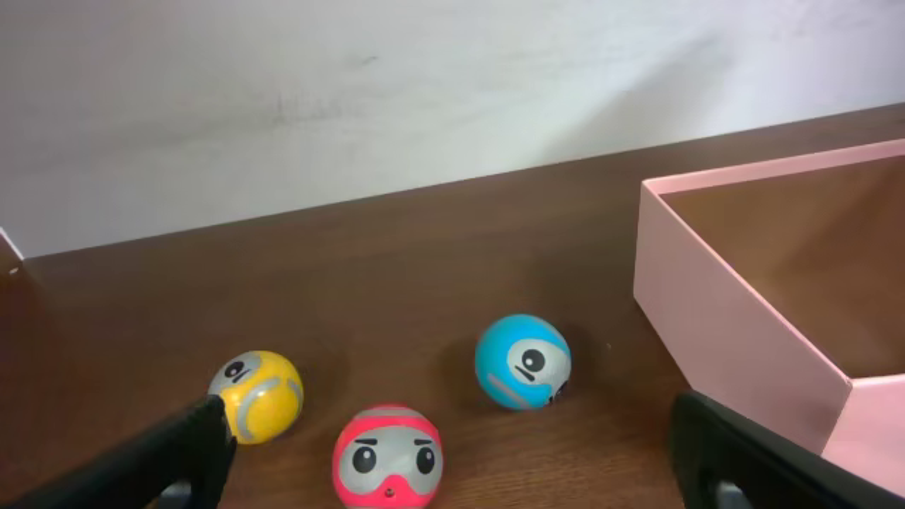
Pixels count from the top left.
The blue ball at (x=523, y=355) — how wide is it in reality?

2.2in

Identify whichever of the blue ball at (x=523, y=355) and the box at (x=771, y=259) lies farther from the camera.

the box

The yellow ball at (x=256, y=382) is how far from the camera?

10.9in

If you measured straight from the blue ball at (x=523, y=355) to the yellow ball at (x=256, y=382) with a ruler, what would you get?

6.3in

